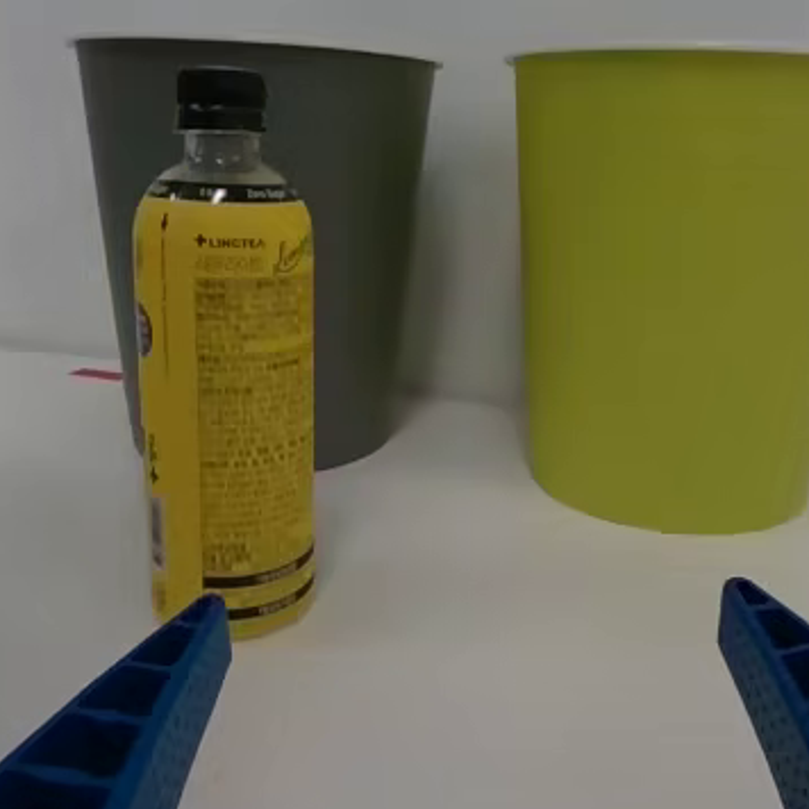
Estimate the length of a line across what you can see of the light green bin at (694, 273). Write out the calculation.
Physical span: about 22.8 cm
Opposite edges: (711, 48), (711, 532)
Span in pixels = 532 - 48 = 484 px
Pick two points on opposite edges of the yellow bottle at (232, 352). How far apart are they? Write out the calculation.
Physical span: about 6.0 cm
Opposite edges: (139, 352), (312, 352)
Span in pixels = 312 - 139 = 173 px
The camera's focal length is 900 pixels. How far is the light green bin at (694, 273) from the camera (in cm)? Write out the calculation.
Depth = focal length * physical span / span in pixels = 900 * 22.8 / 484 = 42.4 cm
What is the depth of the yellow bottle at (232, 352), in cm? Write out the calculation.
Depth = focal length * physical span / span in pixels = 900 * 6.0 / 173 = 31.2 cm
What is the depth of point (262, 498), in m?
0.321
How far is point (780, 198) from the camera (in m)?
0.388
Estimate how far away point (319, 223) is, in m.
0.455
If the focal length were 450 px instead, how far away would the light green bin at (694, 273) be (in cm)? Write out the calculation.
Depth = focal length * physical span / span in pixels = 450 * 22.8 / 484 = 21.2 cm
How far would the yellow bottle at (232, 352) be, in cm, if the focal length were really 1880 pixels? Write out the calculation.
Depth = focal length * physical span / span in pixels = 1880 * 6.0 / 173 = 65.2 cm
